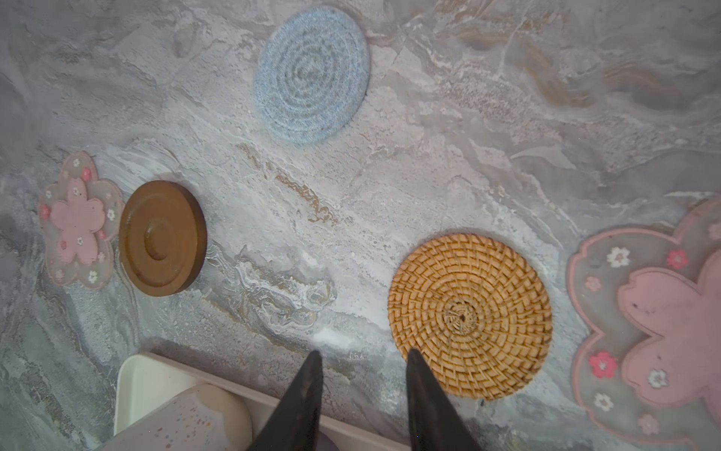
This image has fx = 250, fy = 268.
(1) Could you estimate how far the rattan disc at pixel (469,315) is from the fingertips of the gripper? No need to be exact. Tell me briefly.
Solution: 113 mm, roughly.
